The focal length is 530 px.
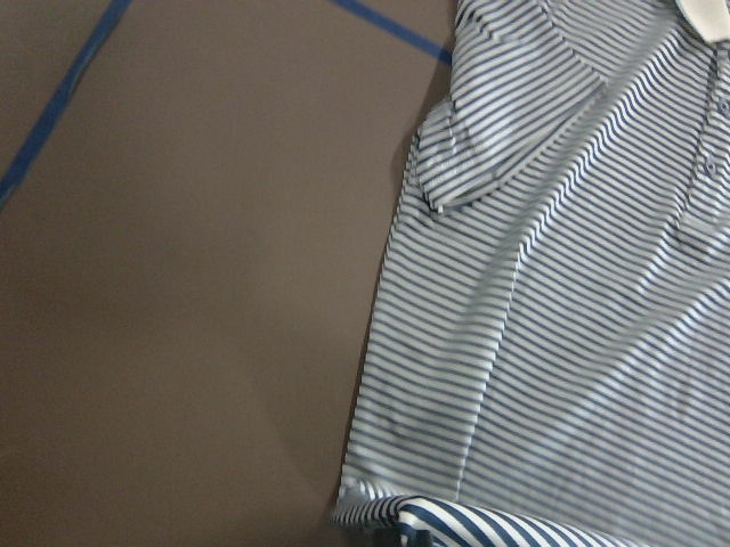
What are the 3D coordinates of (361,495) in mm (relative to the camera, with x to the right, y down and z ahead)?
(-3, 125, 304)

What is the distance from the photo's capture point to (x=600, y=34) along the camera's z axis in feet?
1.324

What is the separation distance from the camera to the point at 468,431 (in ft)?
1.038

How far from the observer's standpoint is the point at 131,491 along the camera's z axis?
28.6 cm

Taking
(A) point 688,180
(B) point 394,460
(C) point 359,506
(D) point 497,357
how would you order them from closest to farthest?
(C) point 359,506 → (B) point 394,460 → (D) point 497,357 → (A) point 688,180

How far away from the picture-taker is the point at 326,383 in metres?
0.317

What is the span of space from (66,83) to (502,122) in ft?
0.909

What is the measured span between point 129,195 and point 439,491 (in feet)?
0.827

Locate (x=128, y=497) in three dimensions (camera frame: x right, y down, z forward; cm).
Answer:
(-12.8, 11.9, 28.6)

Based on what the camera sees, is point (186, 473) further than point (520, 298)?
No

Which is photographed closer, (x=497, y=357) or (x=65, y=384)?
(x=65, y=384)

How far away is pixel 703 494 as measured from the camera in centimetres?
35.0

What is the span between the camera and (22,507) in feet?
0.900

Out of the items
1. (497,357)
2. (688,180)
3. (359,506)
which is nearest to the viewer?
(359,506)

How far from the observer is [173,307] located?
1.004 ft

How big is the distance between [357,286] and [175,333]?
0.363 feet

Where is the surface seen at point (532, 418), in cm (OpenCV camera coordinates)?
(10.4, 8.9, 33.2)

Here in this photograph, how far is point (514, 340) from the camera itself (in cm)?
34.5

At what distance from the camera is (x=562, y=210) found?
0.370 m

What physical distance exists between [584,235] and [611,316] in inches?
2.31

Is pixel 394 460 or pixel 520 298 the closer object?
pixel 394 460

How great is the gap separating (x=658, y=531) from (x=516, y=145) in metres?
0.270

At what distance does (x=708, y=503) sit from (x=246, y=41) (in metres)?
0.429
